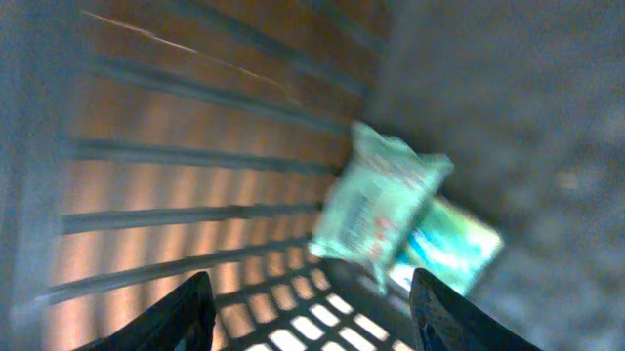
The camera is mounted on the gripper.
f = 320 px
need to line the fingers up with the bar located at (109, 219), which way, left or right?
left
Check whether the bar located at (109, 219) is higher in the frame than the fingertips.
yes
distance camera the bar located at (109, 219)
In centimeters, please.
15.6
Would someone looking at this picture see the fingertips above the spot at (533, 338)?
yes
